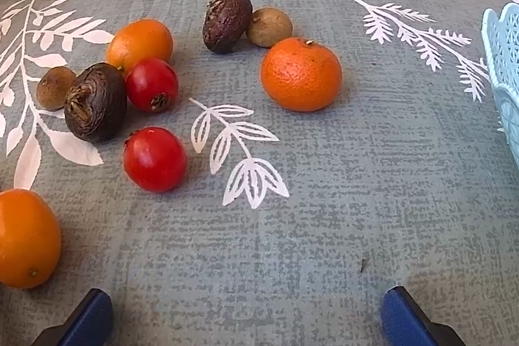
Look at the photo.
- I'm about to grab the red tomato. How wide is it? I need it in cm.
- Something like 3cm.
- Depth reading at the orange? I need it in cm.
- About 14cm from the camera.
